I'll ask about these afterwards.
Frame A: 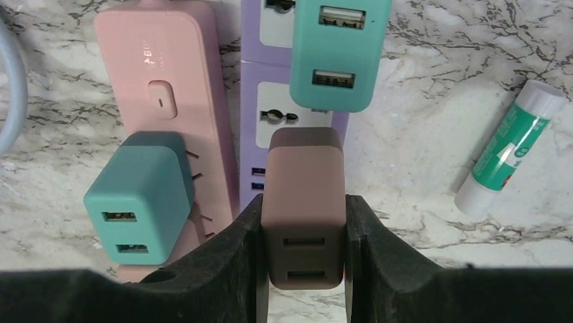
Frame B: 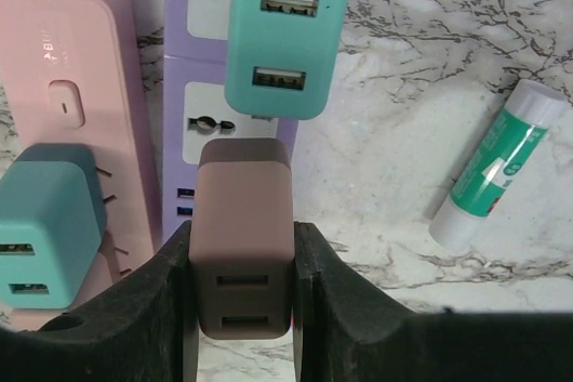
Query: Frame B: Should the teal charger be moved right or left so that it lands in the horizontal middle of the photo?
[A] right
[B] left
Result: [A] right
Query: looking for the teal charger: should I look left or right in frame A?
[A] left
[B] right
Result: [A] left
